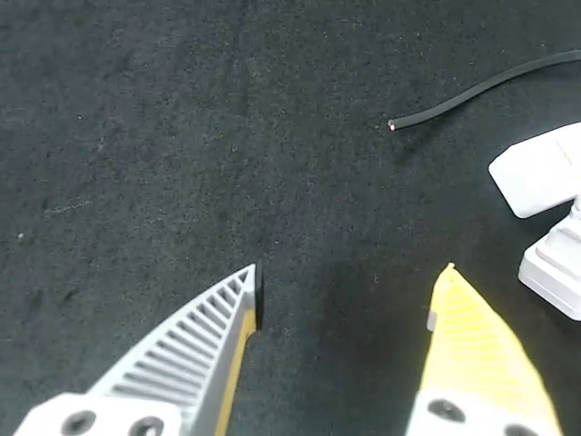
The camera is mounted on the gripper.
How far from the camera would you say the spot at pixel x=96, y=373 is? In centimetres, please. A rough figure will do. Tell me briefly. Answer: The z-distance from the camera to the spot at pixel x=96, y=373 is 16 centimetres.
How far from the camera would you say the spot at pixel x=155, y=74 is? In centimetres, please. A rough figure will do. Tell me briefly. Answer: The z-distance from the camera to the spot at pixel x=155, y=74 is 20 centimetres.
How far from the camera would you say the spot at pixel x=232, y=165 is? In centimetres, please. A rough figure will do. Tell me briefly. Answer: The z-distance from the camera to the spot at pixel x=232, y=165 is 18 centimetres.
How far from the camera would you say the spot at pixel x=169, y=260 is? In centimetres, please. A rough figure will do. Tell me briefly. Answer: The z-distance from the camera to the spot at pixel x=169, y=260 is 17 centimetres.
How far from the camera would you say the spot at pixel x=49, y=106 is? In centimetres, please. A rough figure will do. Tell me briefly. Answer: The z-distance from the camera to the spot at pixel x=49, y=106 is 19 centimetres.
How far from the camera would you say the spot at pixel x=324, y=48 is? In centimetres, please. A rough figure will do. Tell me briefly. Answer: The z-distance from the camera to the spot at pixel x=324, y=48 is 20 centimetres.
